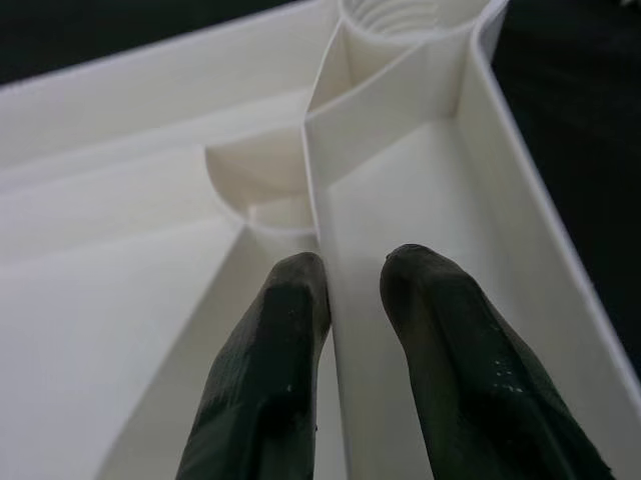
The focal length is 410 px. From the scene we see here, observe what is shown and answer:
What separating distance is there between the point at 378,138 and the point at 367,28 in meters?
0.04

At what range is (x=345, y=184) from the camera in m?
0.14

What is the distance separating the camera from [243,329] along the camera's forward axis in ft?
0.22

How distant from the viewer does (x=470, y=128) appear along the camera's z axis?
130mm

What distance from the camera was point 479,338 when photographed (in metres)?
0.06

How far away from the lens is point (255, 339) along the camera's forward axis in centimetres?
6.3

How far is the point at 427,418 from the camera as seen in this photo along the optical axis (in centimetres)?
6.9

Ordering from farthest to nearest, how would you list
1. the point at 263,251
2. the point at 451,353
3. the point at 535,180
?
the point at 263,251, the point at 535,180, the point at 451,353

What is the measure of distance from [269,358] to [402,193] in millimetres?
88

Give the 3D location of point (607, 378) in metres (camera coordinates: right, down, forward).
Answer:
(0.053, 0.026, 0.076)

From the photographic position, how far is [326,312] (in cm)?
8.3

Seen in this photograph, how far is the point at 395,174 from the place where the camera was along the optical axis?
0.14 m

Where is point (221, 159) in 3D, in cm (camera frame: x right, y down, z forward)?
(-3.4, -2.6, 13.3)

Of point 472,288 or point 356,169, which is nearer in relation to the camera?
point 472,288

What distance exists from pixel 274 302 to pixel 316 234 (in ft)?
0.18

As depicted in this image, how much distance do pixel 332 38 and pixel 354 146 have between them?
37mm

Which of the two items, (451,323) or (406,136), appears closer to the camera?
(451,323)

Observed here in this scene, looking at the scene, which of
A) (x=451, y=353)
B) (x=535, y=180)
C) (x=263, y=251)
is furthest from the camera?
(x=263, y=251)

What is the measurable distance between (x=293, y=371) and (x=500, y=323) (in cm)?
3.3

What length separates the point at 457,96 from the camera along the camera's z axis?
134mm

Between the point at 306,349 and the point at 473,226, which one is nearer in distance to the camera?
the point at 306,349

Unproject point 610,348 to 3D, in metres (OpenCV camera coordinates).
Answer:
(0.053, 0.020, 0.075)
